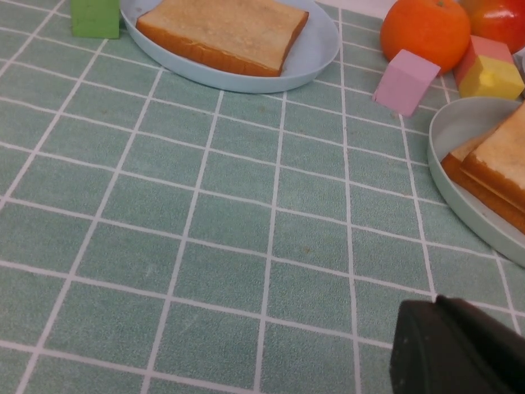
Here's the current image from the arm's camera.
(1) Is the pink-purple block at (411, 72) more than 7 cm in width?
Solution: no
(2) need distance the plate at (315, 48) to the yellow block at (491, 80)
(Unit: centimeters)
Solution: Straight line: 14.3 cm.
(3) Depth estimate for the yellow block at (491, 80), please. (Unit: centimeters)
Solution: I'd estimate 41.1 cm.
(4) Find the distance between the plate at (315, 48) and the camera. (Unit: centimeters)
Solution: I'd say 43.7 cm.
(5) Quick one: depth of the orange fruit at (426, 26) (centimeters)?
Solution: That's 42.4 cm.
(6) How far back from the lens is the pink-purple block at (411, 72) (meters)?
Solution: Its depth is about 0.391 m.
